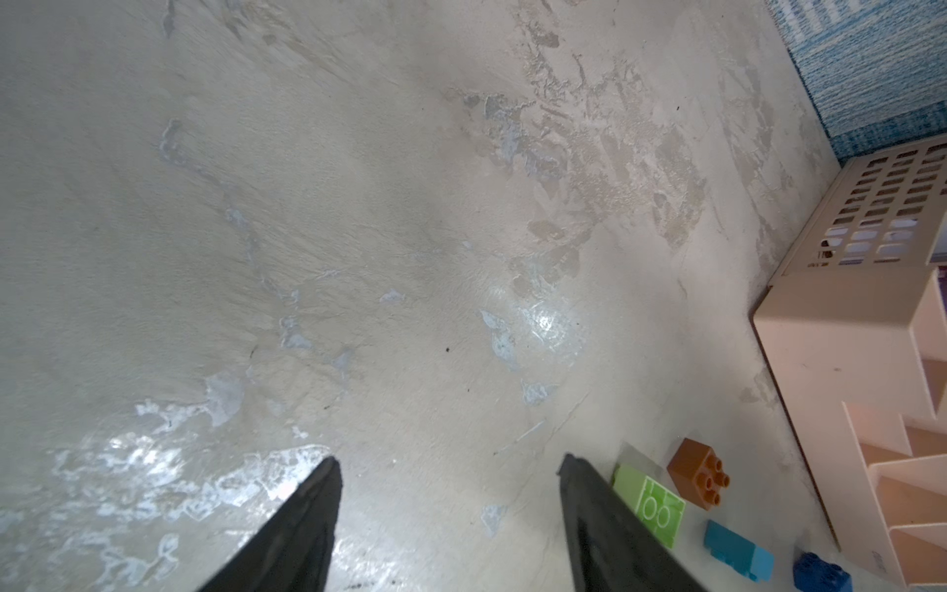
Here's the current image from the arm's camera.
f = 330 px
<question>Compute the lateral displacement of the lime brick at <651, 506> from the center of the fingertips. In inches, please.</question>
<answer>4.9 in to the right or so.</answer>
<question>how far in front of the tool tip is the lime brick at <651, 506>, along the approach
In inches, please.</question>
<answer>Estimated 2.7 in.</answer>
